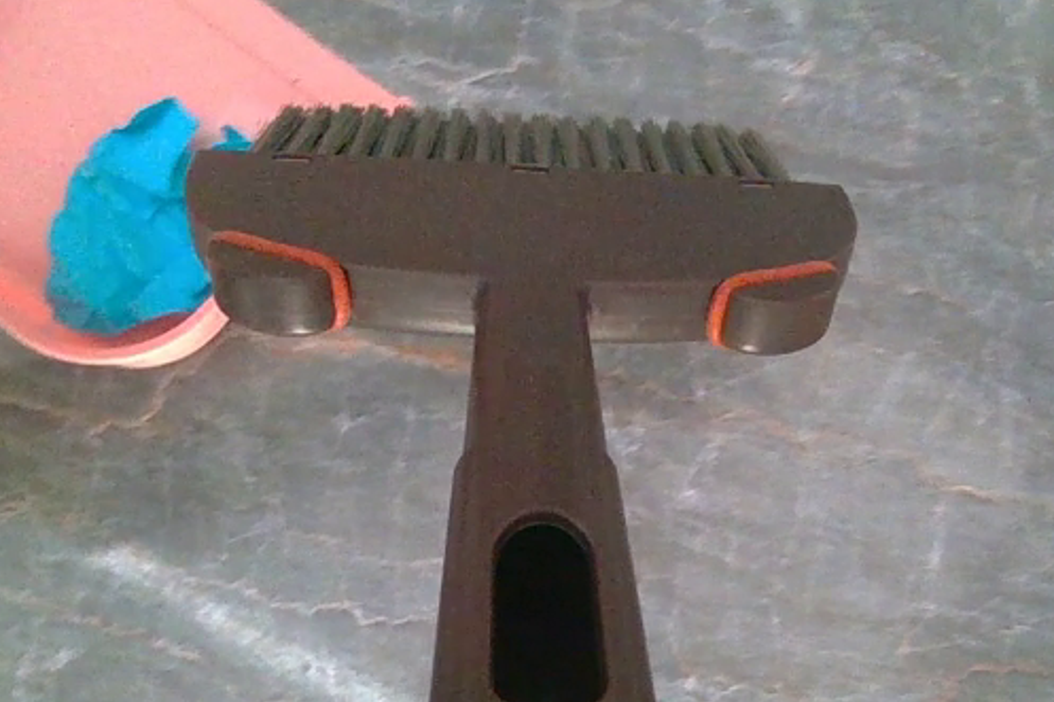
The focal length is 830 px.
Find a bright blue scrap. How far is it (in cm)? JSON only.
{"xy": [126, 206], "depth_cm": 25.5}
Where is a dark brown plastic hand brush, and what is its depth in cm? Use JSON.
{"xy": [539, 206], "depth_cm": 17.3}
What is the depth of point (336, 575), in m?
0.264
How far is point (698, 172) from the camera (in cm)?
19.7
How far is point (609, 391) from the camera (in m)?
0.260
